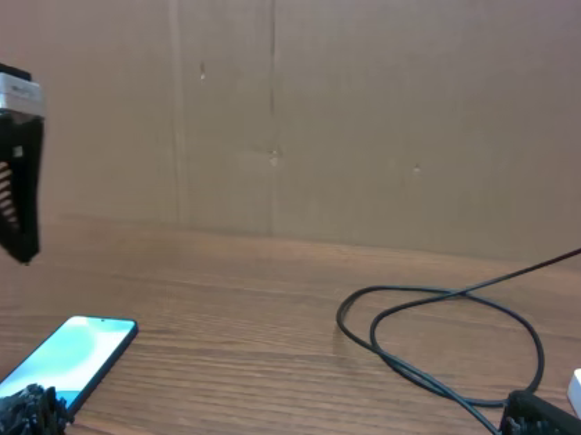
For the fingers to line up with the phone at x=68, y=365, the hand should shift 18.6 cm left.
The forward distance from the fingertips along the gripper's axis to the phone at x=68, y=365 is 23.4 cm.
